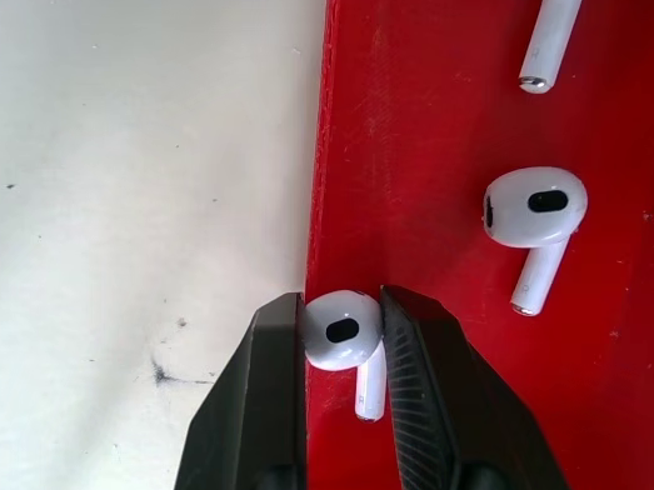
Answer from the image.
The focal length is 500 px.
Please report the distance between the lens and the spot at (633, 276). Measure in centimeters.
About 11.5 cm from the camera.
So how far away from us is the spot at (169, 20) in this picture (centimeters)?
Approximately 10.3 cm.
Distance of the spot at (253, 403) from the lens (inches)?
It's 2.5 in away.
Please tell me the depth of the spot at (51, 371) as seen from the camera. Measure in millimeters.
Roughly 122 mm.
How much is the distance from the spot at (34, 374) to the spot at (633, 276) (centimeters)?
I'd say 14.8 cm.
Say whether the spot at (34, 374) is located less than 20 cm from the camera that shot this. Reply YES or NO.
YES.
